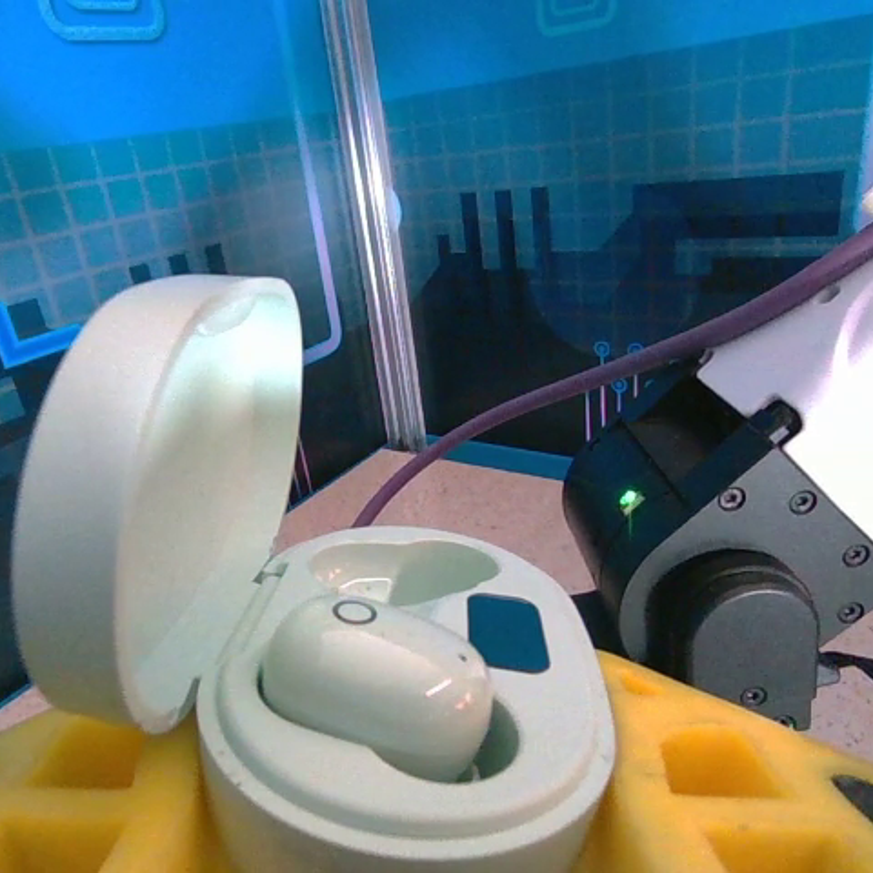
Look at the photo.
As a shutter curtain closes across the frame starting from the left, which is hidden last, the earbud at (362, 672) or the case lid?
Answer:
the earbud
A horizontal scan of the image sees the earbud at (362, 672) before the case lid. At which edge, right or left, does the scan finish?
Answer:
left
